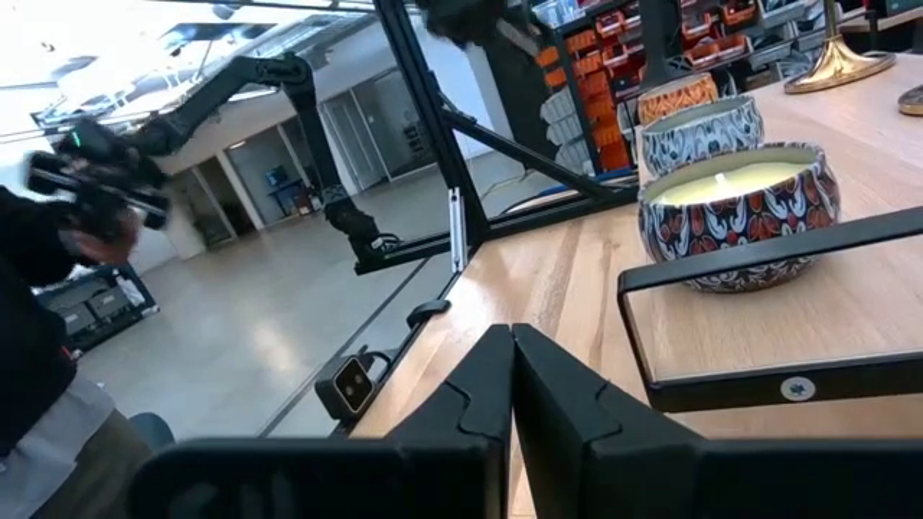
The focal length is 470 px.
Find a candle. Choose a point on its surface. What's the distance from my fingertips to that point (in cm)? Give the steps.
Where the fingertips would meet: pixel (508, 341), depth ≈ 10.9 cm
Candle: pixel (739, 179), depth ≈ 16.5 cm
Ahead = object depth − fingertip depth = 16.5 − 10.9 = 5.6 cm
Right of the fingertips ≈ 8.8 cm
Down from the fingertips ≈ -4.8 cm
Distance = √(ahead² + right² + down²) = √(5.6² + 8.8² + (-4.8)²) = 11.5 cm
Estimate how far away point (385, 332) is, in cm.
300.7
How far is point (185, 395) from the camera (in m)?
3.28
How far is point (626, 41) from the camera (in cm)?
255.3
